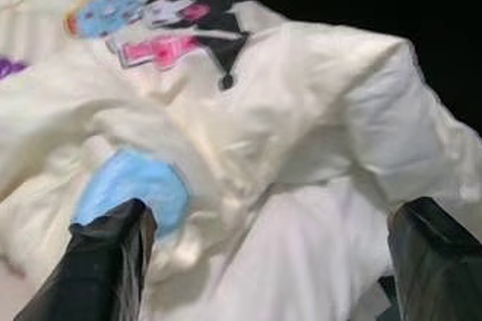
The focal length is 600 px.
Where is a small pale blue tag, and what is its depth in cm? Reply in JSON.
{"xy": [130, 174], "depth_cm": 45.3}
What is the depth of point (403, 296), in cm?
9.8
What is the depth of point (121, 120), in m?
0.485
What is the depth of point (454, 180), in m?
0.603
